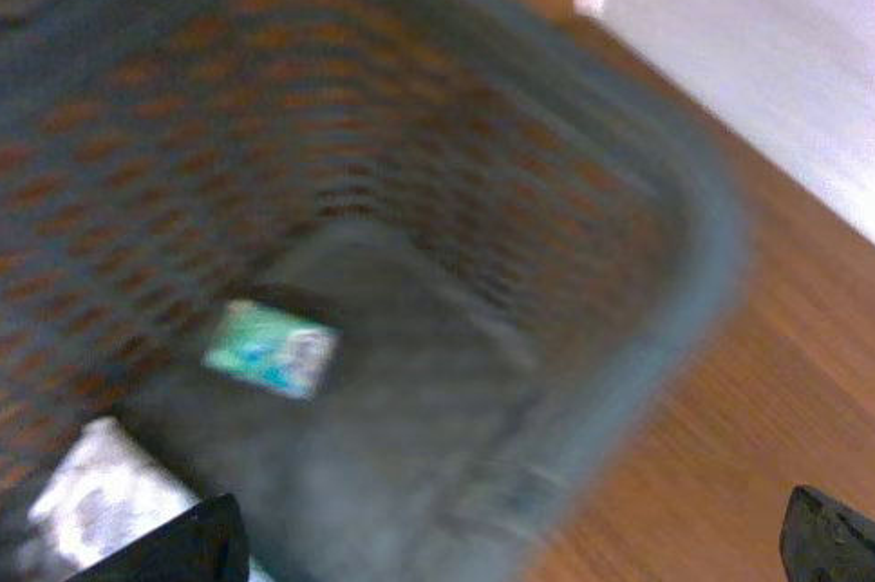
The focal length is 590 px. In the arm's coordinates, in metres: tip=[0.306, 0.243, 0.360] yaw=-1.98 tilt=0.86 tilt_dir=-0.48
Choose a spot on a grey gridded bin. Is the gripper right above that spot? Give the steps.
Grey gridded bin: at (362, 158)
Where the gripper would land: (488, 543)
Gap right in the image ≈ -0.090 m
Gap up in the image ≈ 0.256 m
Image right, in the arm's axes = (cos(yaw), sin(yaw)) = (cos(-1.98), sin(-1.98)) = (-0.398, -0.917)
Image up, in the arm's axes = (-sin(yaw), cos(yaw)) = (0.917, -0.398)
Move = gap right × image right + gap up × image up = -0.090 × (-0.398, -0.917) + 0.256 × (0.917, -0.398) = (0.271, -0.019) m
Goal = tip + move = (0.306, 0.243) + (0.271, -0.019) = (0.577, 0.224) m
Distance to move = √(0.271² + (-0.019)²) = 0.272 m
Lined up (within 0.02 m)? 0.272 ≥ 0.02, so no
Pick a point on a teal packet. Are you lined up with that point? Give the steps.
Teal packet: at (273, 349)
Where the gripper would land: (488, 543)
Gap right in the image ≈ -0.155 m
Gap up in the image ≈ 0.141 m
Image right, in the arm's axes = (cos(yaw), sin(yaw)) = (cos(-1.98), sin(-1.98)) = (-0.398, -0.917)
Image up, in the arm's axes = (-sin(yaw), cos(yaw)) = (0.917, -0.398)
Move = gap right × image right + gap up × image up = -0.155 × (-0.398, -0.917) + 0.141 × (0.917, -0.398) = (0.191, 0.086) m
Goal = tip + move = (0.306, 0.243) + (0.191, 0.086) = (0.497, 0.329) m
Distance to move = √(0.191² + 0.086²) = 0.209 m
Lined up (within 0.02 m)? 0.209 ≥ 0.02, so no
